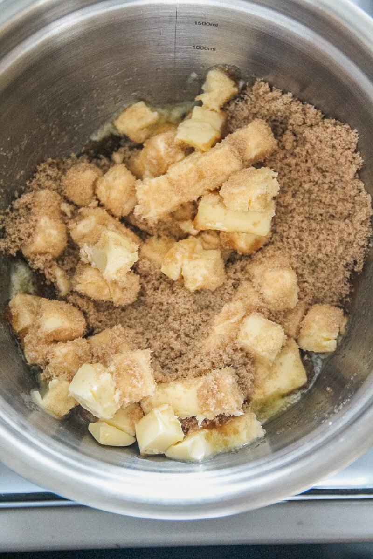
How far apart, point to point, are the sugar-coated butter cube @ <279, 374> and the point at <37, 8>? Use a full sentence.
distance from the sugar-coated butter cube @ <279, 374> to the point at <37, 8> is roughly 19.3 centimeters
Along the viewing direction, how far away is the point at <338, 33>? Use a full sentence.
The point at <338, 33> appears at a camera distance of 30.2 centimeters.
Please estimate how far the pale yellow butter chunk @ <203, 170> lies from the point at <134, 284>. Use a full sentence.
The actual distance between the pale yellow butter chunk @ <203, 170> and the point at <134, 284> is close to 6.3 centimeters.
